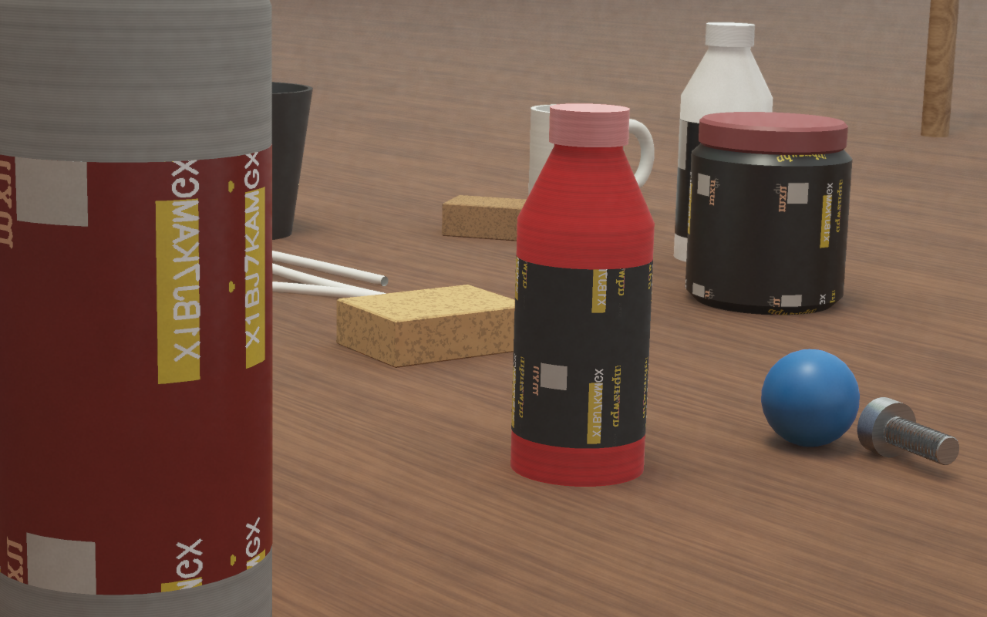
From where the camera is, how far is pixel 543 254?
0.68 m

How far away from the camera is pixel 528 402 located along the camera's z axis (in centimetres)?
69.6

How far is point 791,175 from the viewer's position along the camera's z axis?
0.98 meters

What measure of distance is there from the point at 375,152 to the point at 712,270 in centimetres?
67.5

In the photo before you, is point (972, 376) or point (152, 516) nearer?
point (152, 516)

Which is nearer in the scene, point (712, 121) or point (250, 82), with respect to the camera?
point (250, 82)

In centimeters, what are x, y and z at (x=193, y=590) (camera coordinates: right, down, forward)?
(-7.7, 7.2, 47.1)

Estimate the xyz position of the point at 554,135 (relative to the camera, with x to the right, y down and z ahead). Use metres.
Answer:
(0.023, -0.065, 0.684)

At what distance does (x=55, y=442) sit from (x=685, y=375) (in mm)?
455

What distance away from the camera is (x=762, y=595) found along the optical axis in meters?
0.59

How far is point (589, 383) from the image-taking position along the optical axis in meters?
0.68

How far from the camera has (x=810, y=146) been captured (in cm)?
98.3

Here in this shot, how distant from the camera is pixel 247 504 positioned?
48.0cm

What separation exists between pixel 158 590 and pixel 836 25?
3.47 metres

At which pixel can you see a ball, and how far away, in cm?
(810,398), 73.2 cm

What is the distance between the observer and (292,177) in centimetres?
118.8

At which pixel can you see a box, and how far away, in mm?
[481, 217], 1210 mm

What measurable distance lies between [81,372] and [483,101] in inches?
65.52

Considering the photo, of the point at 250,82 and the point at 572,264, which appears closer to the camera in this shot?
the point at 250,82
